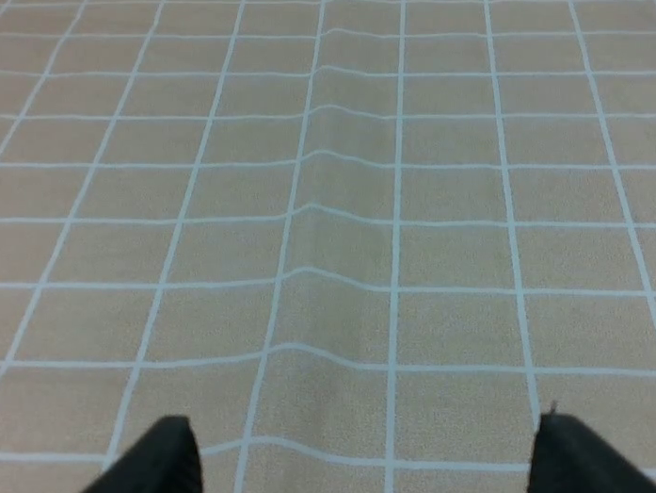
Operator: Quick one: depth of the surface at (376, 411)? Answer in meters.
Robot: 0.288 meters.
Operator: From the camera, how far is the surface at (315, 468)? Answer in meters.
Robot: 0.273 meters.
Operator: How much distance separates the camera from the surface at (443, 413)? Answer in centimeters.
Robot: 28.6 centimeters.
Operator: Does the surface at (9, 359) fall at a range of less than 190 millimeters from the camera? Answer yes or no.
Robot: No.
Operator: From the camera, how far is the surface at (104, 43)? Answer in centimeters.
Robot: 48.3 centimeters.
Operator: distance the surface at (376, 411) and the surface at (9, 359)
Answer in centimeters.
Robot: 13.6 centimeters.
